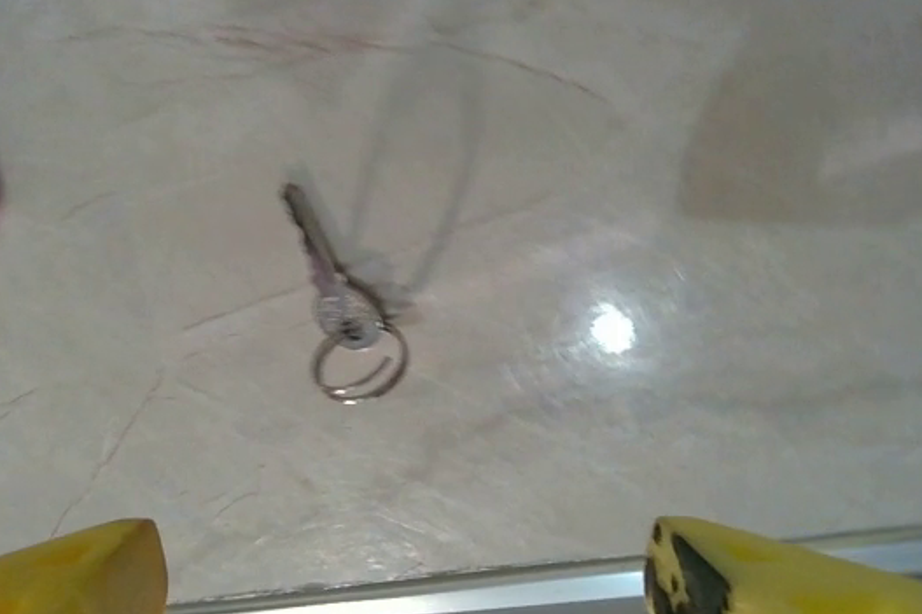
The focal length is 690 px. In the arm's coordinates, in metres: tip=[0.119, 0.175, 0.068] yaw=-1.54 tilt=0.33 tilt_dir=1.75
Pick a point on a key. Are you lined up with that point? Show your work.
Key: at (349, 313)
Where the gripper would land: (496, 325)
Offset right in the image ≈ -0.033 m
Offset up in the image ≈ -0.003 m
Image right, in the arm's axes = (cos(yaw), sin(yaw)) = (cos(-1.54), sin(-1.54)) = (0.031, -1.000)
Image up, in the arm's axes = (-sin(yaw), cos(yaw)) = (1.000, 0.031)
Move = offset right × image right + offset up × image up = -0.033 × (0.031, -1.000) + (-0.003) × (1.000, 0.031) = (-0.004, 0.033) m
Goal = tip + move = (0.119, 0.175) + (-0.004, 0.033) = (0.115, 0.208) m
Distance to move = √((-0.004)² + 0.033²) = 0.033 m
Lined up (within 0.02 m)? 0.033 ≥ 0.02, so no
